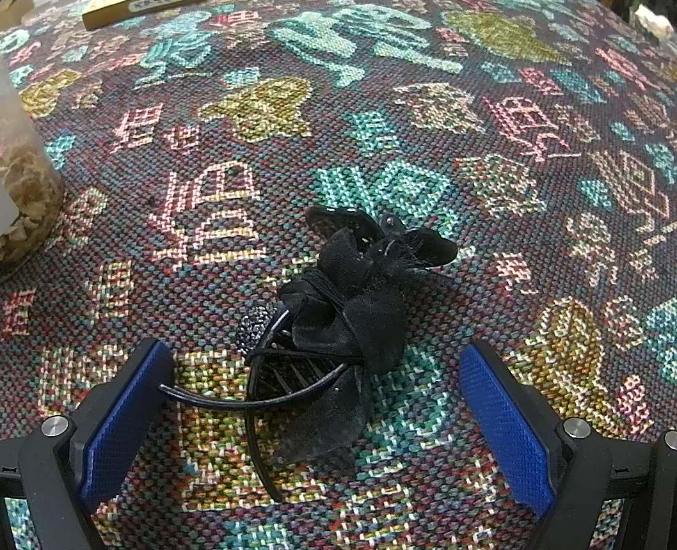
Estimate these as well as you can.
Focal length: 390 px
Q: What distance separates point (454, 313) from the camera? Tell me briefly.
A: From the viewpoint of this photo, point (454, 313) is 131mm away.
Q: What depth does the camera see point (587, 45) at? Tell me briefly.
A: The camera sees point (587, 45) at a depth of 281mm.
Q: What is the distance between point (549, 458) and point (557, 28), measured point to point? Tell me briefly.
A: Point (557, 28) lies at a distance from point (549, 458) of about 400mm.
